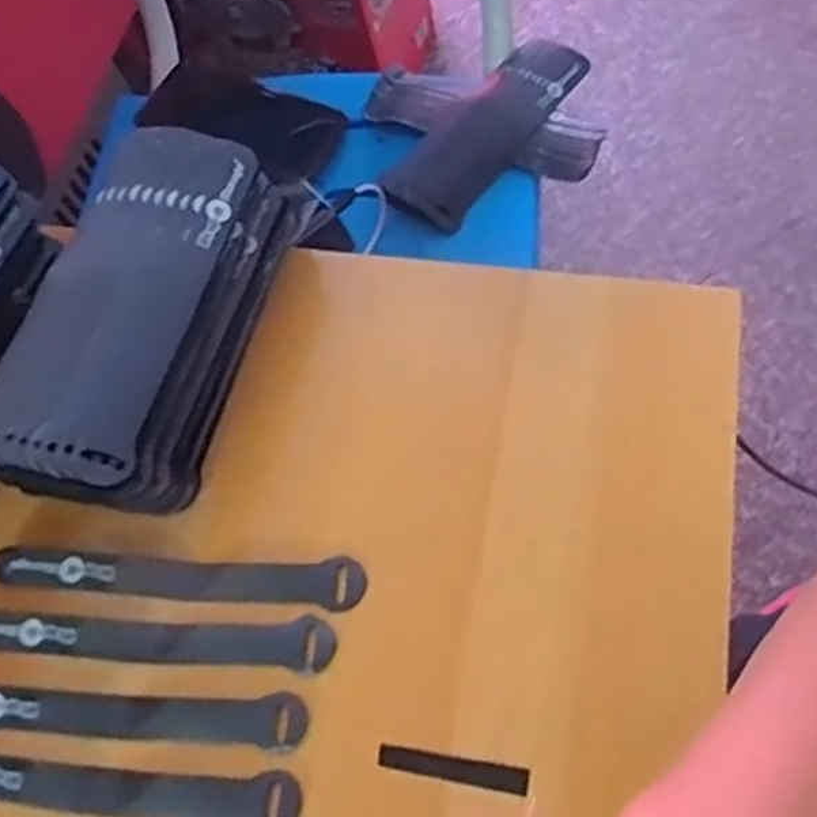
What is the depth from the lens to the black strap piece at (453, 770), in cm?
40.6
